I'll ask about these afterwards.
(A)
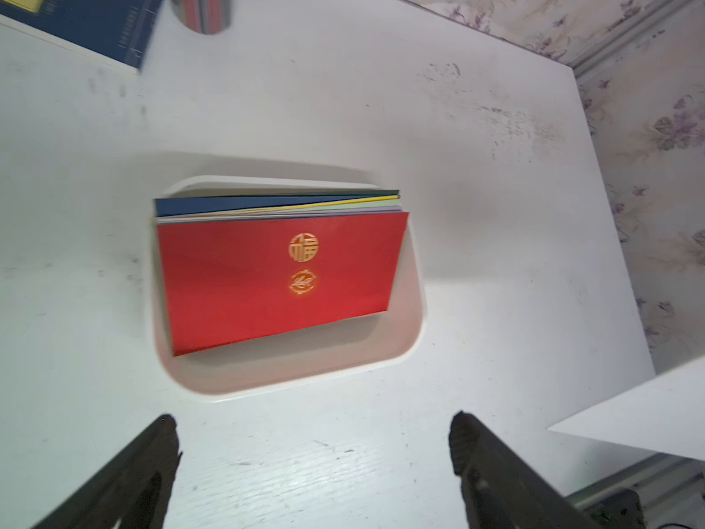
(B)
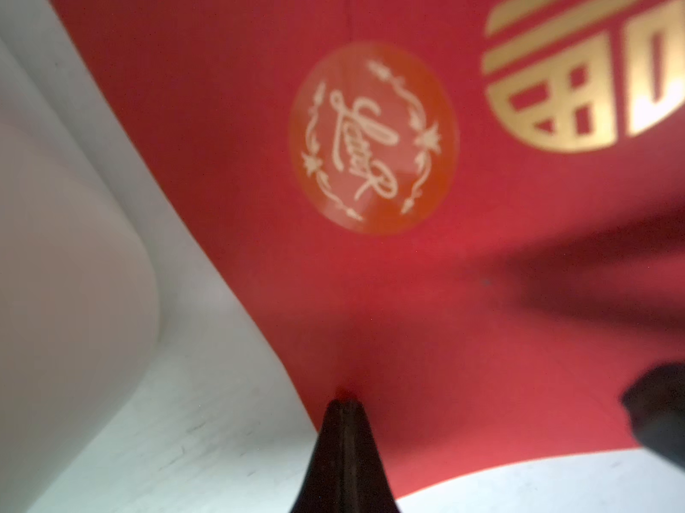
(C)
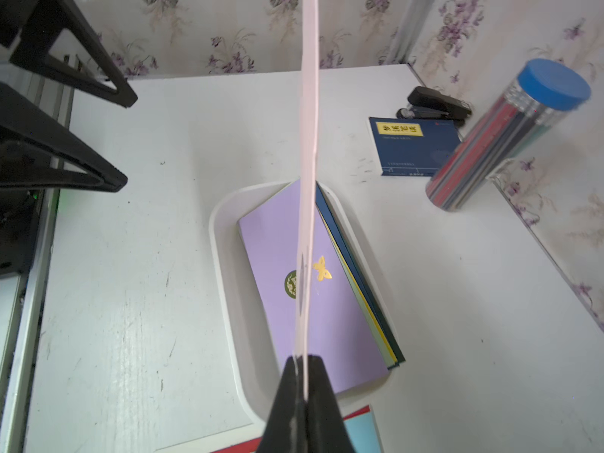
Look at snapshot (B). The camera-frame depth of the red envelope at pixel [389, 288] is 8.8 cm.
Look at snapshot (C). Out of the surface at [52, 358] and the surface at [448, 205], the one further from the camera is the surface at [448, 205].
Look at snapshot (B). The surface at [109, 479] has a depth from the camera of 10.1 cm.
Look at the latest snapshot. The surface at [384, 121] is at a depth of 51.0 cm.
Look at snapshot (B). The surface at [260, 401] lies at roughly 9.6 cm from the camera.
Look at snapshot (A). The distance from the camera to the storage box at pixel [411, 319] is 31.9 cm.
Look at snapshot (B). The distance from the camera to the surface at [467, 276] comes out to 8.5 cm.
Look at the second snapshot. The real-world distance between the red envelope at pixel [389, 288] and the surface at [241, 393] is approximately 5.8 cm.
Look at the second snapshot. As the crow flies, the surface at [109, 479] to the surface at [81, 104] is 11.2 cm.
